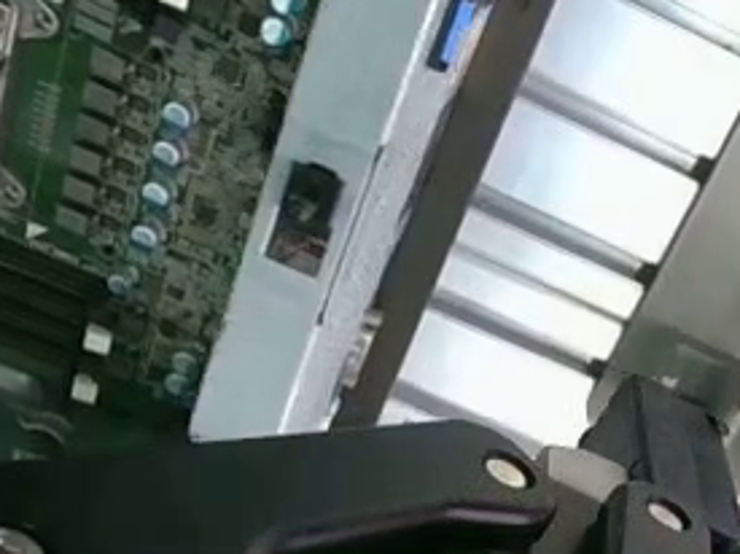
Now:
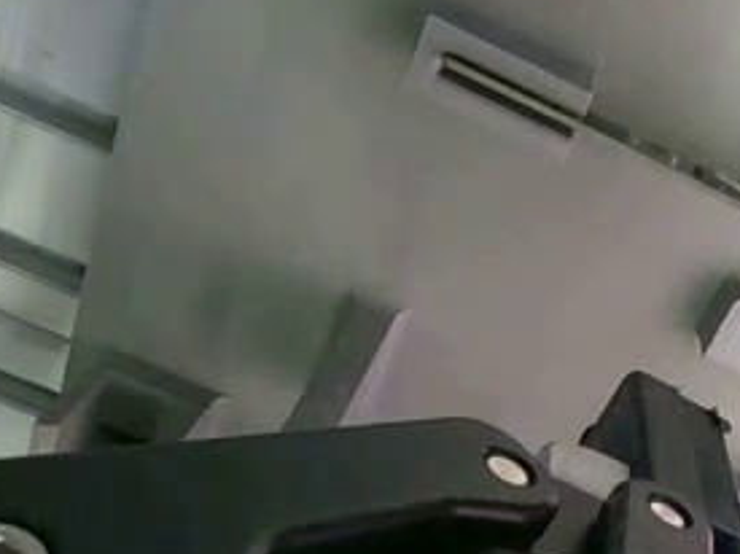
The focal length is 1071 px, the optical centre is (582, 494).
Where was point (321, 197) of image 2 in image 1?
out of view
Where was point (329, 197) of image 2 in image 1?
out of view
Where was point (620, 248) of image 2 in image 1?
out of view
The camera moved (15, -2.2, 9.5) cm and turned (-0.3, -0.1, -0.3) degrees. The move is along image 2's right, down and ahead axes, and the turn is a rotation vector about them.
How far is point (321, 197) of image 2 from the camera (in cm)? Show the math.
In image 1: out of view, so can't triangulate
Estimated depth: about 24.8 cm
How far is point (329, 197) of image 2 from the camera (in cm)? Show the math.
In image 1: out of view, so can't triangulate
Estimated depth: about 24.8 cm
